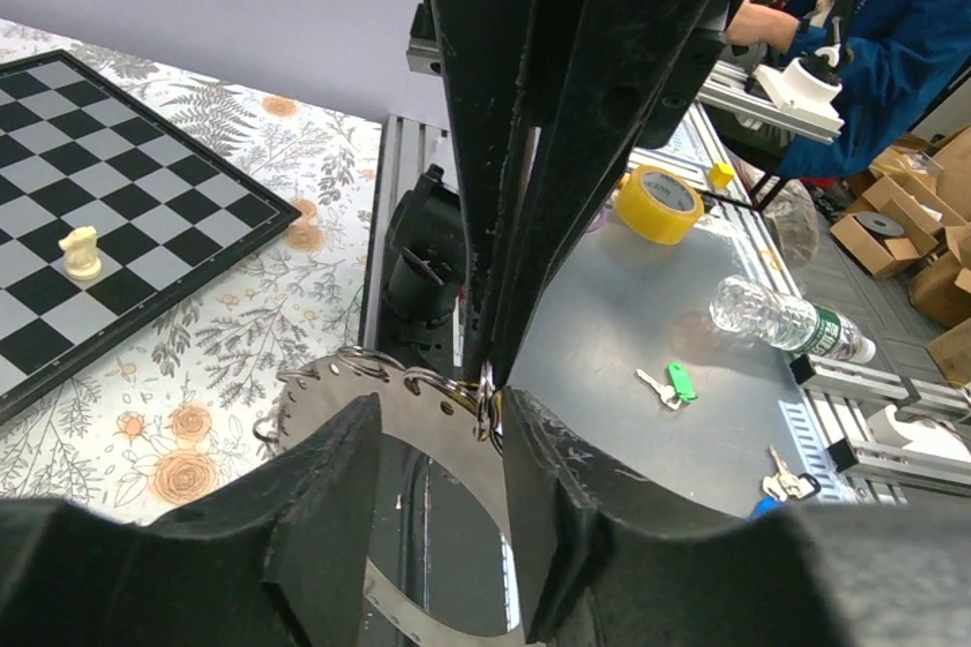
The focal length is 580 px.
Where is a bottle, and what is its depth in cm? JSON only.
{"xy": [788, 322], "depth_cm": 66.2}
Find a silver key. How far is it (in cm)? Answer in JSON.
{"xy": [665, 391], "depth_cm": 59.1}
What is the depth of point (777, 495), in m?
0.55
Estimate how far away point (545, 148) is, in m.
0.12
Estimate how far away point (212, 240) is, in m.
0.50
